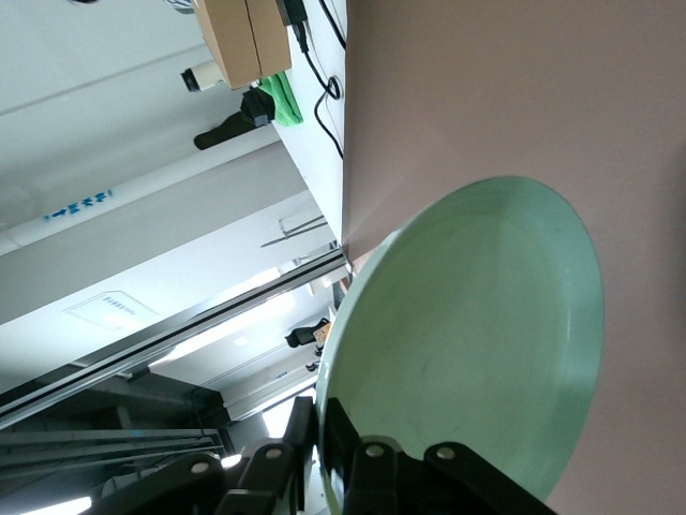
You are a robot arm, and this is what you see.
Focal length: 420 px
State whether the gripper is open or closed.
Partly open, around the dish's rim
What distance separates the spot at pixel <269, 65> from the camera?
Close to 81.9 cm.
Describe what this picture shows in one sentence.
A sideways view from a gripper's camera shows black gripper fingers at the rim of a pale green dish on a brownish surface, with a cardboard box, cables and a glass partition in the background.
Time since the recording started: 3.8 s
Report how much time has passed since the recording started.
3.8 s
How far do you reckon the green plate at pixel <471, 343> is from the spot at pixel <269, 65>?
I get 78.3 cm.
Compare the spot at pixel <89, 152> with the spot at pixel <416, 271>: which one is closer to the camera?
The spot at pixel <416, 271> is closest.
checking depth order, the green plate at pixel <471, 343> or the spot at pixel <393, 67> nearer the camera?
Going with the green plate at pixel <471, 343>.
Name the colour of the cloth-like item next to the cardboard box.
Bright green
